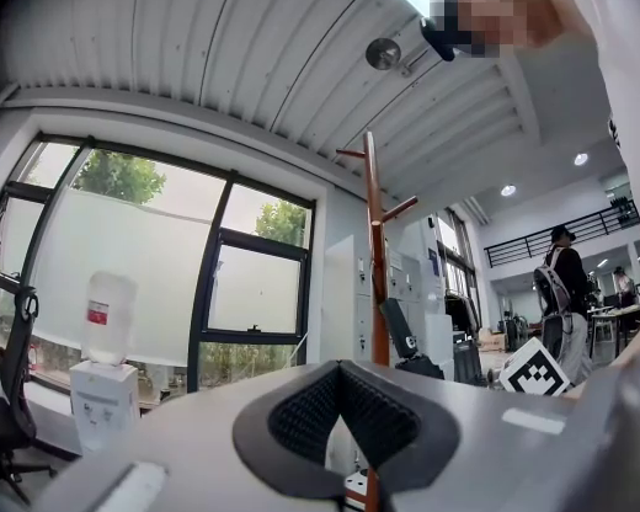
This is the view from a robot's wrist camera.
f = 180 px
How far is the point at (489, 348) from me, looking through this camera, in m? Answer: 3.46
Report the depth value at the rack located at (374, 266). I need it in m. Answer: 0.35
What's the distance to the point at (270, 174) from the camera position, in m? Answer: 1.86
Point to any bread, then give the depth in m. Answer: not in the image
